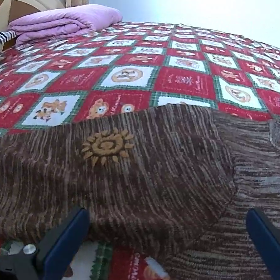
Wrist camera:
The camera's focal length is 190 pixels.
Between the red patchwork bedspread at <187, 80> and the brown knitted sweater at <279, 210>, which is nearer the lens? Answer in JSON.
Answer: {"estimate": "brown knitted sweater"}
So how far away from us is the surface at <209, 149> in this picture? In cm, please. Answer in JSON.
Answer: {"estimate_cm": 17.5}
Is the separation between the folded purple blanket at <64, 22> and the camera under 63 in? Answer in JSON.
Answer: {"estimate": true}
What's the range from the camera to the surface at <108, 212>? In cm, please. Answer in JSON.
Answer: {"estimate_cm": 12.9}
